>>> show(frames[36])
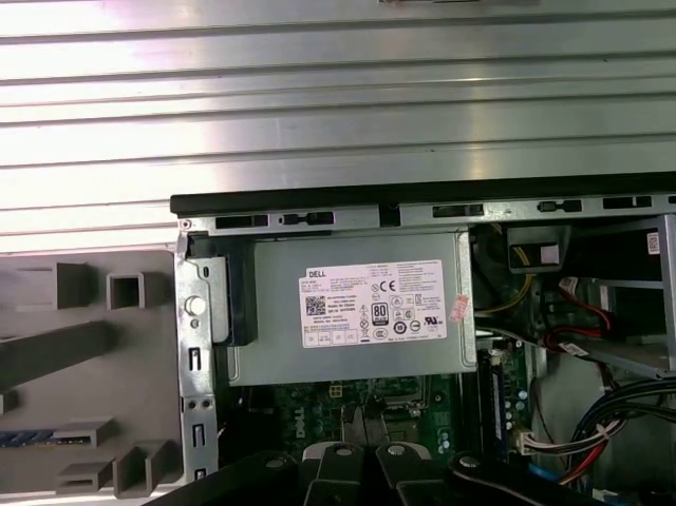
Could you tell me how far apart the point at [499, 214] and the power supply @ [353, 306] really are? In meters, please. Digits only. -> 0.090
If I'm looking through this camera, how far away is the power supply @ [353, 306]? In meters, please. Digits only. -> 0.224
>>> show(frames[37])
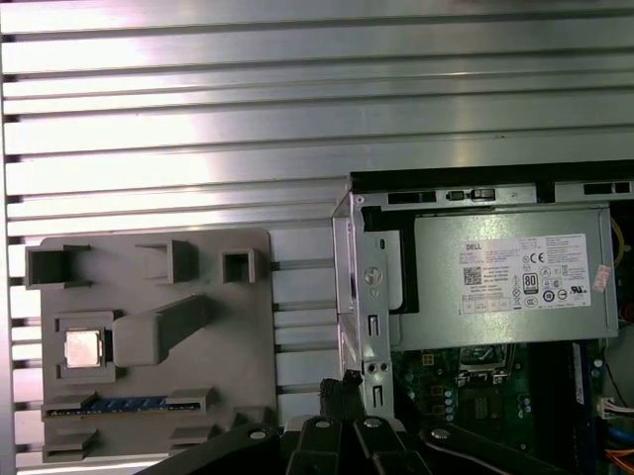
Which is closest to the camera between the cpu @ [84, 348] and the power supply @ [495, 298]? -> power supply
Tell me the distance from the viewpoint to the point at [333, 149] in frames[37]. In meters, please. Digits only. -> 0.388
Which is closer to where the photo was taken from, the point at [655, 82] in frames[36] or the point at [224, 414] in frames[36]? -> point at [224, 414] in frames[36]
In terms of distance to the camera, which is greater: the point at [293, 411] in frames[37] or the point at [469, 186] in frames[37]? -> point at [293, 411] in frames[37]
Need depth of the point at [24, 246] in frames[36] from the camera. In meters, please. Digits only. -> 0.380
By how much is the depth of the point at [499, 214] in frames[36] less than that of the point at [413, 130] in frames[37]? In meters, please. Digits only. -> 0.173
